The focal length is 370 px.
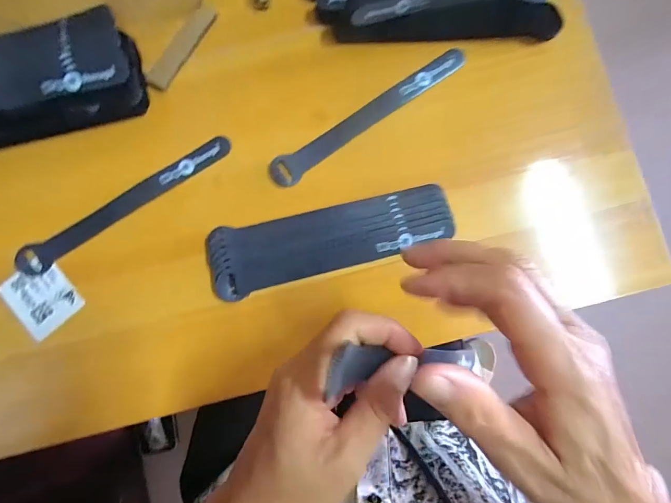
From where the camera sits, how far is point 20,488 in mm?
507

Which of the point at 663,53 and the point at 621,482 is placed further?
the point at 663,53

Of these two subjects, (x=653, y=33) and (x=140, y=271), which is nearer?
(x=140, y=271)

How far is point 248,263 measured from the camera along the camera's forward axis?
0.31 meters

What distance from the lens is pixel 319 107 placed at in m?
0.34

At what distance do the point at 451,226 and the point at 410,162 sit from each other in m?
0.10

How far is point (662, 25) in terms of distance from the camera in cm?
130.0

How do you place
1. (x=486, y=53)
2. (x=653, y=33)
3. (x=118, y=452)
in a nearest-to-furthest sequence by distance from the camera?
(x=486, y=53) < (x=118, y=452) < (x=653, y=33)

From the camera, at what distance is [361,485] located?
0.857ft

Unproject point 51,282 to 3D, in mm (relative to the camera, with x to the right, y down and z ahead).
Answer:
(-242, 26, 319)

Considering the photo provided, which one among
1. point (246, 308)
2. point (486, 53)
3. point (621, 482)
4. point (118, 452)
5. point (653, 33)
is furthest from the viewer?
point (653, 33)

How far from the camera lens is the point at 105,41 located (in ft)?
1.01

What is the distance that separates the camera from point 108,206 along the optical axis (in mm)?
324

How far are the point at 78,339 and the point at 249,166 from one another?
20.7 centimetres

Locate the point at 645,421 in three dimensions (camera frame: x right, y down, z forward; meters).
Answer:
(1.193, 0.654, 1.416)

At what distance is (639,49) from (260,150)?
1.76 metres

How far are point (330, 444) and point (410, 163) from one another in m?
0.29

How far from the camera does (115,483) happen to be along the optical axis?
25.62 inches

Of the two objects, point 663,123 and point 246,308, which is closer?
point 246,308

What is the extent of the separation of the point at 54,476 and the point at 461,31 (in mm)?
792

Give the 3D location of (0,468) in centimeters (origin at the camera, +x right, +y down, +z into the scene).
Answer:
(-43.6, 28.3, 48.7)

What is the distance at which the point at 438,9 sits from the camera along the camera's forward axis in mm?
334

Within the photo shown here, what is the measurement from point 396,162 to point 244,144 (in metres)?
0.15
